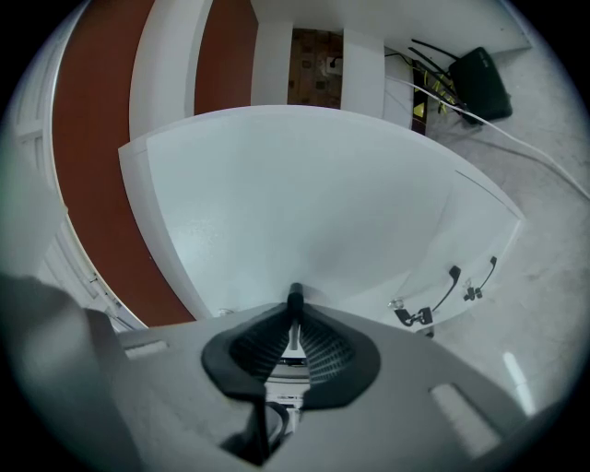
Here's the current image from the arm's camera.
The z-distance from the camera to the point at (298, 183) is 0.071 m.
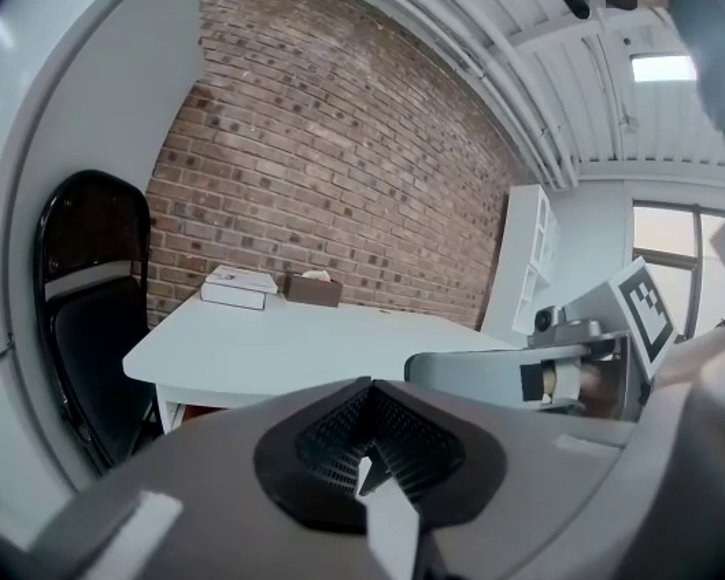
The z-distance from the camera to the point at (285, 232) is 0.795 m.
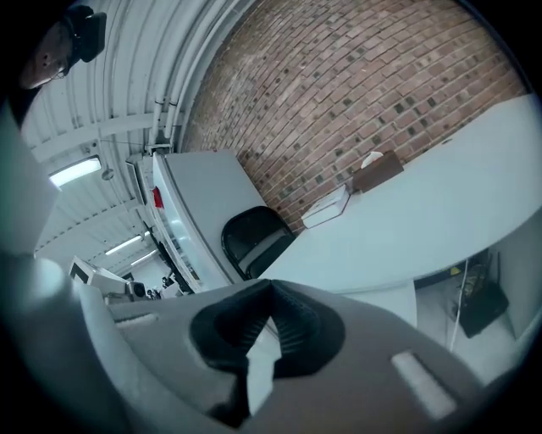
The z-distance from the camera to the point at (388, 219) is 0.219 m.
